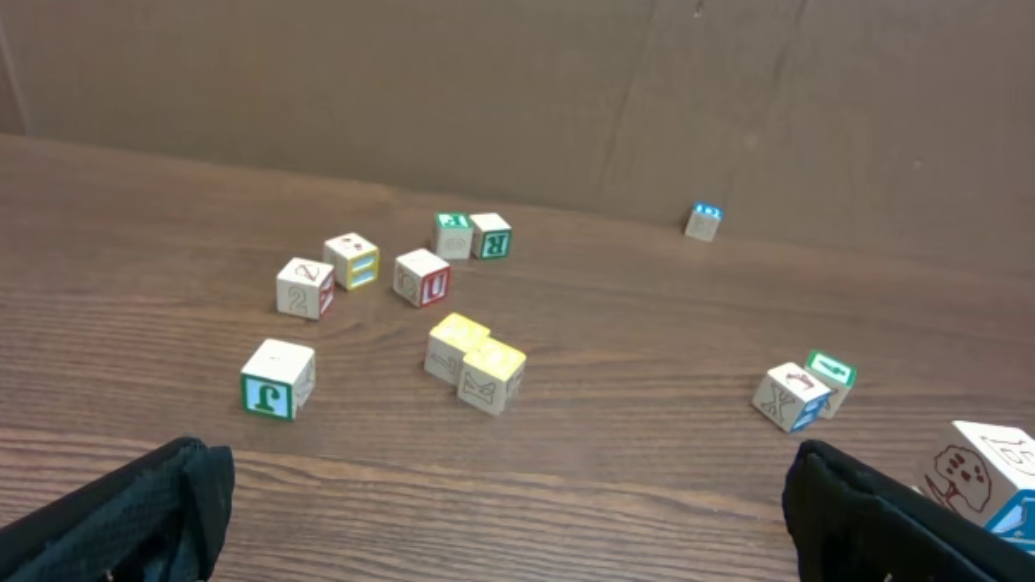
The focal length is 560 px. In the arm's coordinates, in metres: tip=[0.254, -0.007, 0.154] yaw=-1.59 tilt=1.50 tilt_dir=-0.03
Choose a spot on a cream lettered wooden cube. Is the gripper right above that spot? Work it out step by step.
Cream lettered wooden cube: pixel (457, 333)
Going straight down, the gripper lands: below the image
Gap right in the image ≈ 0.004 m
Gap up in the image ≈ 0.219 m
Image right, in the arm's axes = (cos(yaw), sin(yaw)) = (cos(-1.59), sin(-1.59)) = (-0.019, -1.000)
Image up, in the arm's axes = (-sin(yaw), cos(yaw)) = (1.000, -0.019)
Move = gap right * image right + gap up * image up = 0.004 * (-0.019, -1.000) + 0.219 * (1.000, -0.019) = (0.219, -0.008) m
Target = tip + move = (0.254, -0.007) + (0.219, -0.008) = (0.473, -0.015) m
Length of the move = sqrt(0.219^2 + (-0.008)^2) = 0.219 m
Lined up (within 0.02 m)? 0.219 >= 0.02, so no
